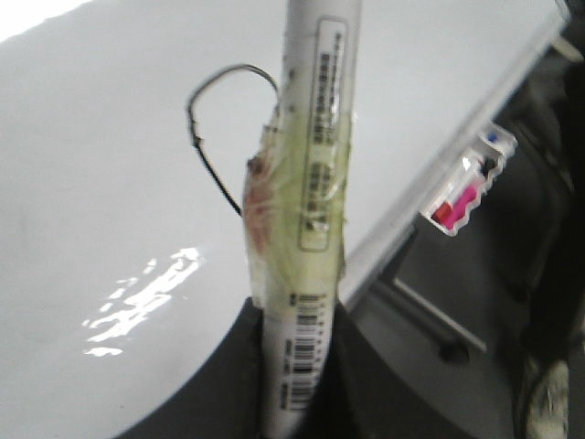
Between point (164, 46) and point (167, 412), the object deeper in the scene is point (164, 46).
The depth of point (180, 44) is 24.5 cm.
The distance from the camera to point (335, 153) comes out to 7.9 cm.
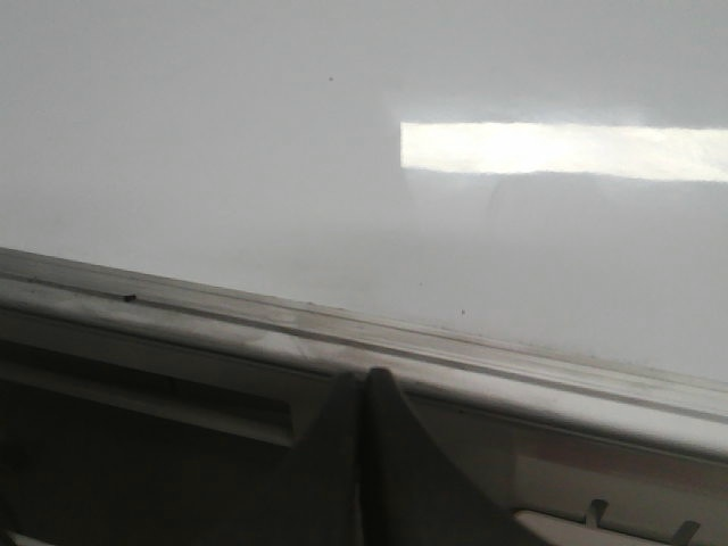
Between point (215, 44) and point (126, 320), the object deeper in the scene is point (215, 44).
The depth of point (331, 199) is 19.5 cm.
The distance from the camera to point (282, 504) comes out to 6.9 cm.
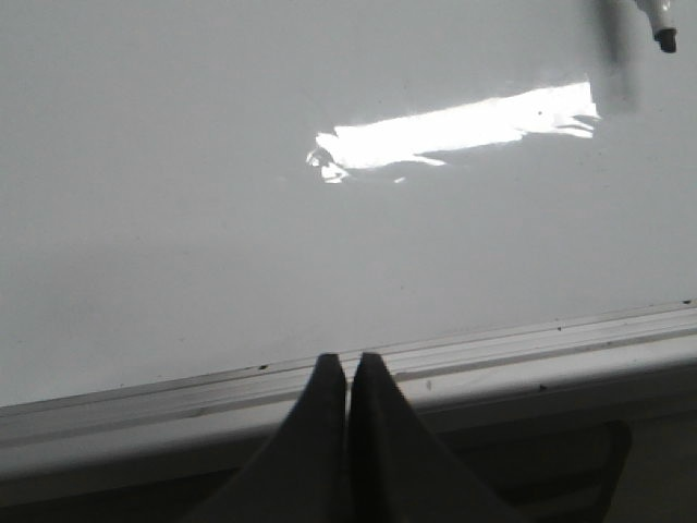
Between point (414, 74) and point (449, 475), the object deeper in the scene is point (414, 74).
The depth of point (188, 48) is 18.5 cm.
The distance from the camera to point (82, 37) comes out to 18.1 cm.
